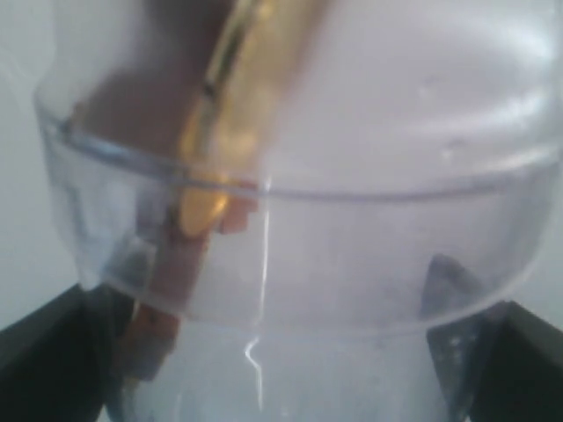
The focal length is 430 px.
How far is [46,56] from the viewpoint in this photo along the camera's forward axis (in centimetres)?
33.3

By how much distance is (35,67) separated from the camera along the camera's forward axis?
33.4 centimetres

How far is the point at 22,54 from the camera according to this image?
330 mm

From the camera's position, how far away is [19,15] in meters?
0.324

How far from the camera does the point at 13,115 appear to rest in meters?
0.346
